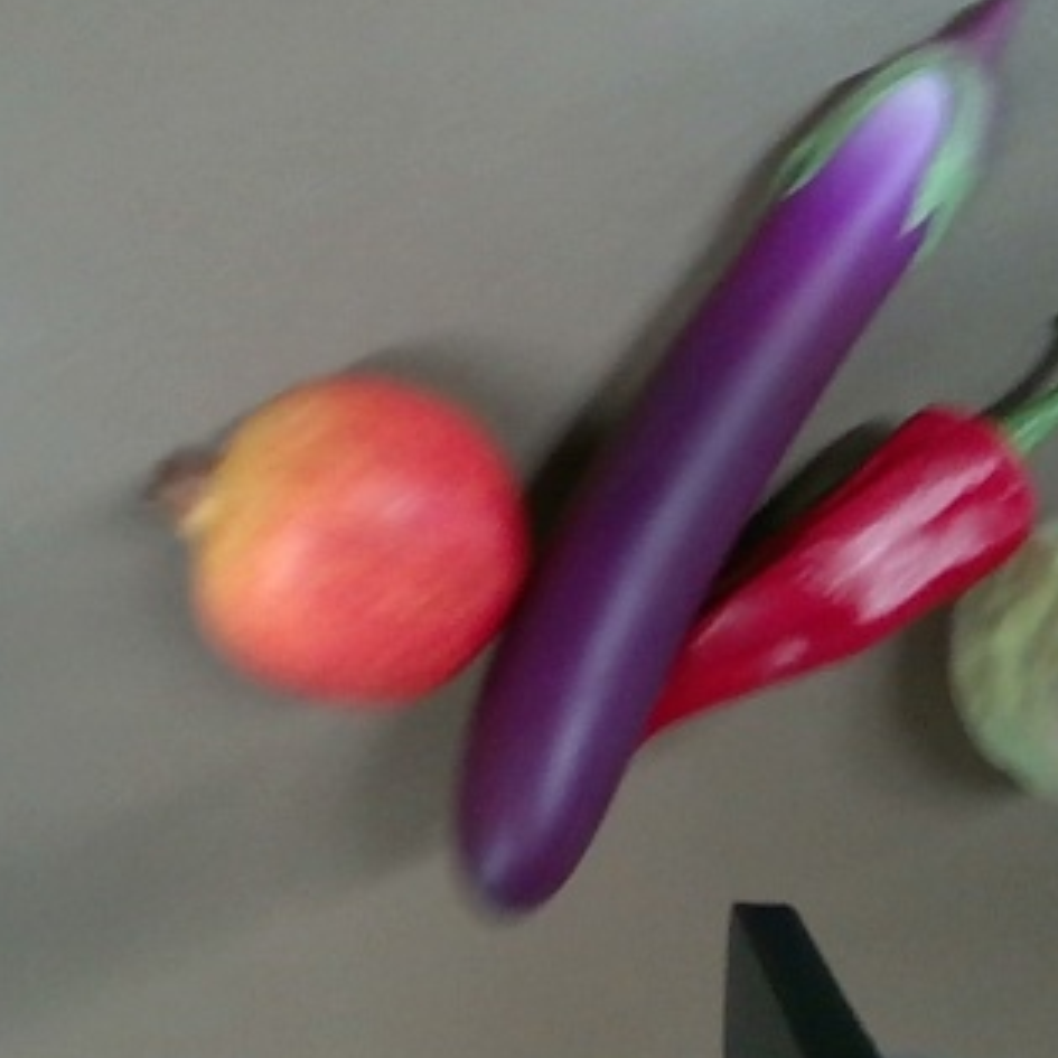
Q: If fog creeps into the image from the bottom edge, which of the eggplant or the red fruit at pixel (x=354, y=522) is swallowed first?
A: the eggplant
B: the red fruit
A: B: the red fruit
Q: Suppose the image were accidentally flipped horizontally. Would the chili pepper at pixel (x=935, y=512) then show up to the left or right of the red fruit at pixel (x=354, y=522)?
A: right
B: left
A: B: left
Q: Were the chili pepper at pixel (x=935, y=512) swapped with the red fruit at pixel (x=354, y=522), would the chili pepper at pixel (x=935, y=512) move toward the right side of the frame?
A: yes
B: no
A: B: no
